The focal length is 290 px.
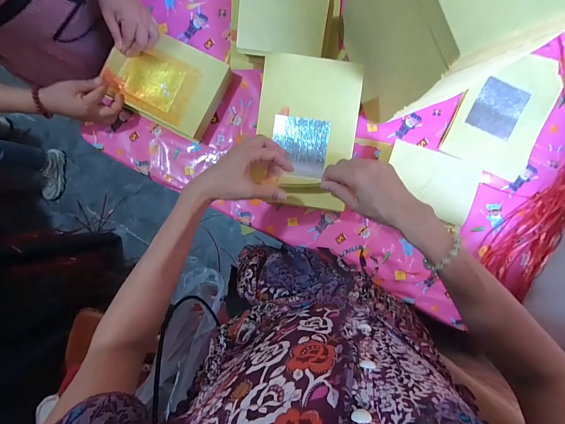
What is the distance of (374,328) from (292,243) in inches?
13.23

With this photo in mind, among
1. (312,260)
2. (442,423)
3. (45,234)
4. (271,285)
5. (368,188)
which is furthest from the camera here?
(45,234)

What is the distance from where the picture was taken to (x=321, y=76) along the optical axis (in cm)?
46.2

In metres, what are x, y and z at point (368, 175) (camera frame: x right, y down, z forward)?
(0.108, -0.046, 0.366)

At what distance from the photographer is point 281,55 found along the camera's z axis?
1.536 ft

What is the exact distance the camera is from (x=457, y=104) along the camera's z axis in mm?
602

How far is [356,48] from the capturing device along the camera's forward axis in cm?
56.6

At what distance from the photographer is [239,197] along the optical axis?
39.2 centimetres

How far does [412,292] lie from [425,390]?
424 millimetres

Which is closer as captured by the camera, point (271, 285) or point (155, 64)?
point (271, 285)

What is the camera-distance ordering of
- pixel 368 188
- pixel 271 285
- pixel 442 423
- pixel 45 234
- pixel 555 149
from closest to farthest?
1. pixel 442 423
2. pixel 368 188
3. pixel 271 285
4. pixel 555 149
5. pixel 45 234

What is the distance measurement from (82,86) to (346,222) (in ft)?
1.858

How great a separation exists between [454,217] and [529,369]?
275 mm

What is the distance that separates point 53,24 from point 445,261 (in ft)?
2.560

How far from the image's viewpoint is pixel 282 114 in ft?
1.573

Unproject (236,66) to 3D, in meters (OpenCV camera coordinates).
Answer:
(-0.098, -0.310, 0.617)

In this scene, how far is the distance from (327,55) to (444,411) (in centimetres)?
60.5

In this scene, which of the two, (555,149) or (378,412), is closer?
(378,412)

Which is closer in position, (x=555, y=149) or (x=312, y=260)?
(x=312, y=260)

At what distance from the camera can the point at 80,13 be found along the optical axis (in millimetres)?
572

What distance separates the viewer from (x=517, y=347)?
311 millimetres

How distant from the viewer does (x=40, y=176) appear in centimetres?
133.2

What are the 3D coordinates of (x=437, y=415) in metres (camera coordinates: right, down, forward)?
(0.104, 0.137, 0.195)
